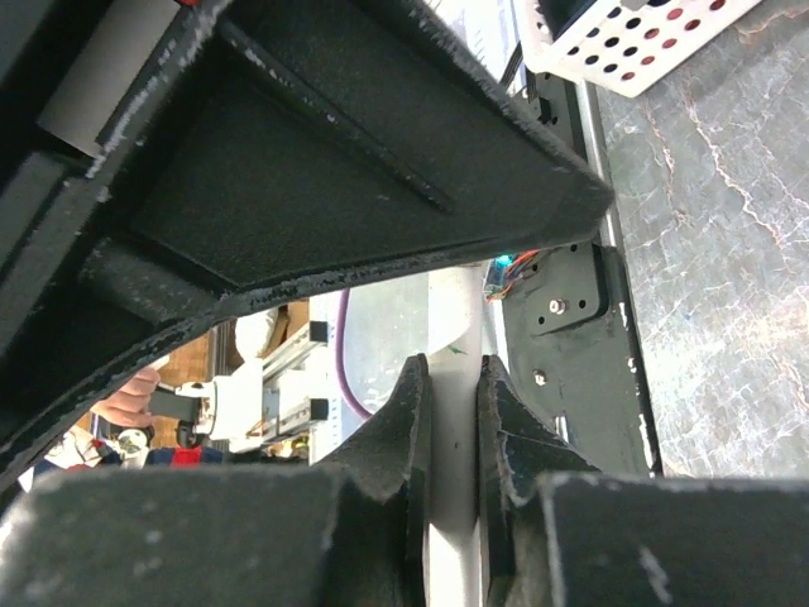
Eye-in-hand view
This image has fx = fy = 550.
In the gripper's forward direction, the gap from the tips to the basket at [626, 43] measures 21.6 cm.
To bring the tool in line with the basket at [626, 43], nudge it right.
